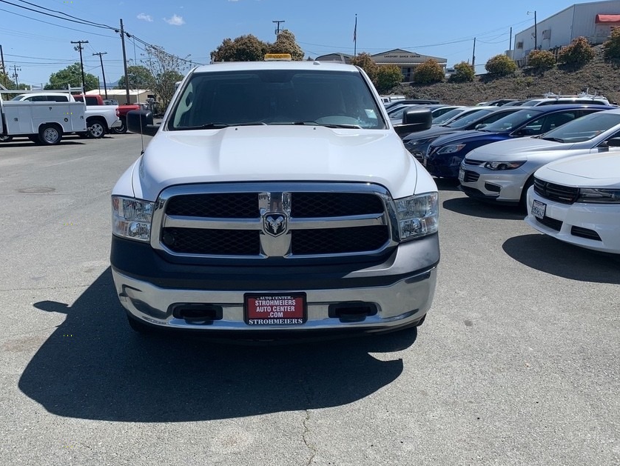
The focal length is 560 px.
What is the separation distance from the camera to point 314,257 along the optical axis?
313 centimetres

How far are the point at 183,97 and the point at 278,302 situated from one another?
103 inches

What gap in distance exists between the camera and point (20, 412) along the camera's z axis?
3.08 meters

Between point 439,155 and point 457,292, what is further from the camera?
point 439,155

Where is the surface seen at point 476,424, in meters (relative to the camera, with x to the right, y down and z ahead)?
(0.90, 1.03, 3.04)

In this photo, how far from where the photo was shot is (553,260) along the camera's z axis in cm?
612

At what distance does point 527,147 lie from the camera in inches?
343

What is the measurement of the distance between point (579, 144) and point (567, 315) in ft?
15.4

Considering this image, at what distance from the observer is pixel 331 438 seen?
2911 mm

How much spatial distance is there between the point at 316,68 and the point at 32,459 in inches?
151

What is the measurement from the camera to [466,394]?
335 centimetres

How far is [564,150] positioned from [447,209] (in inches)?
73.9

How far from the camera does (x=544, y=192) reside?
634 centimetres

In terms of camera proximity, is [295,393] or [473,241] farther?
[473,241]

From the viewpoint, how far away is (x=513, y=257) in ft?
20.6

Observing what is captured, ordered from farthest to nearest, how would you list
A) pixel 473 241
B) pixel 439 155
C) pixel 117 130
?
pixel 117 130 → pixel 439 155 → pixel 473 241

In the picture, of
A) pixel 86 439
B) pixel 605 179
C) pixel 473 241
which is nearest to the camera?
pixel 86 439

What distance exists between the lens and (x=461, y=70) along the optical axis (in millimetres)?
59204

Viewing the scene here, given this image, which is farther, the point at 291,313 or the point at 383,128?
the point at 383,128

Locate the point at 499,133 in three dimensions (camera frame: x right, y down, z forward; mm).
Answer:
(3559, -1857, 10753)

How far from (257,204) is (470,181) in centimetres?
653

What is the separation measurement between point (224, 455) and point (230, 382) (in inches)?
28.2

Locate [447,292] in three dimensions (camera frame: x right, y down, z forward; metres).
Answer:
(1.24, 0.53, 5.09)
